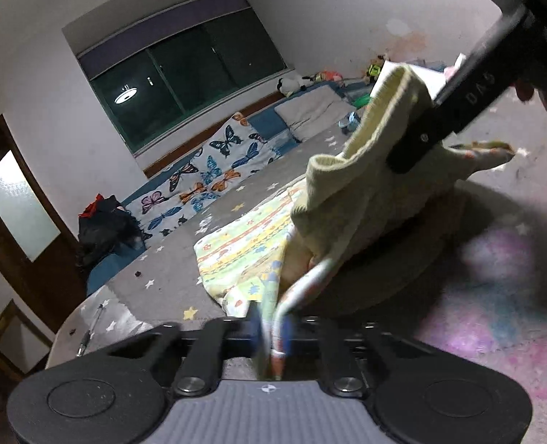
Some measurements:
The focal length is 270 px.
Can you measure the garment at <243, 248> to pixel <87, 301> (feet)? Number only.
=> 1.5
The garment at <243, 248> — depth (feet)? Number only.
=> 1.1
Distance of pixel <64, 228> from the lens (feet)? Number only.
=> 5.5
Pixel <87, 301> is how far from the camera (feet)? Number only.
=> 1.6
